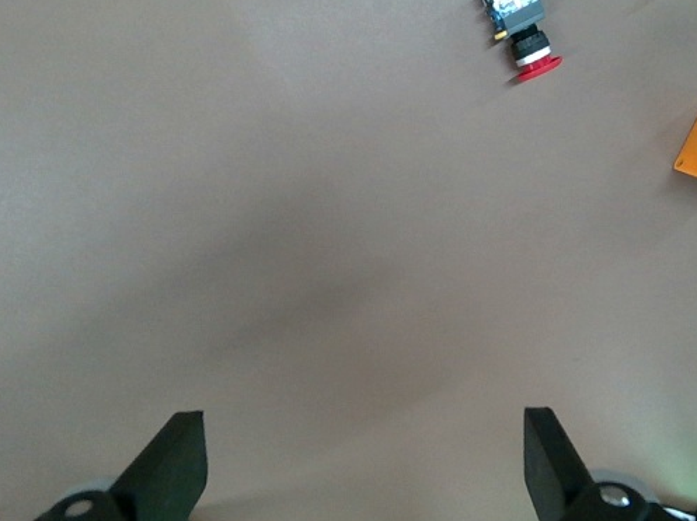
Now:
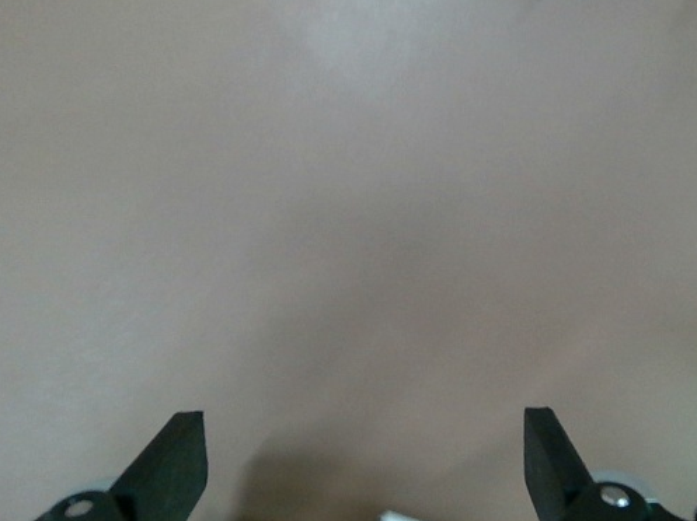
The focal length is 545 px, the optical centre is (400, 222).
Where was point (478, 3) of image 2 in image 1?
[443, 71]
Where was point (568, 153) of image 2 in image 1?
[477, 247]
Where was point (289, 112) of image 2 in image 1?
[209, 108]
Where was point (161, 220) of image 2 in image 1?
[34, 168]
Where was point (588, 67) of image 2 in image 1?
[526, 174]
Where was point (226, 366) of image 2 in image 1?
[59, 334]
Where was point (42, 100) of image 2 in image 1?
out of view
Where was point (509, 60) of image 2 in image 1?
[453, 139]
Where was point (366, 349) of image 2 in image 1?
[211, 363]
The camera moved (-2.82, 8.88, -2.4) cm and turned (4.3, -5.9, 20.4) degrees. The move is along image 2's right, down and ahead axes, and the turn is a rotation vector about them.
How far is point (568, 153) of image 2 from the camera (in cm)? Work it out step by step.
In image 1: (477, 247)
Lens distortion: small
Without the rotation = (477, 247) rotated by (-4.3, 5.9, -20.4) degrees = (546, 249)
Shift in y = 249 − 153 = 96 px
Pixels from centre = 249 − 222 = 27 px
Depth = (focal length × move down − pixels from centre × move ahead) / shift = (545 × 8.88 − 27 × (-2.4)) / 96 = (4839.6 − (-64.8)) / 96 = 4904.4 / 96 = 51.1 cm
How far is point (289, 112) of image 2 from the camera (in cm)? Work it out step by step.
In image 1: (209, 108)
Lens distortion: small
Without the rotation = (209, 108) rotated by (-4.3, 5.9, -20.4) degrees = (251, 213)
Shift in y = 213 − 112 = 101 px
Pixels from centre = 213 − 222 = -9 px
Depth = (focal length × move down − pixels from centre × move ahead) / shift = (545 × 8.88 − (-9) × (-2.4)) / 101 = (4839.6 − 21.6) / 101 = 4818 / 101 = 47.7 cm
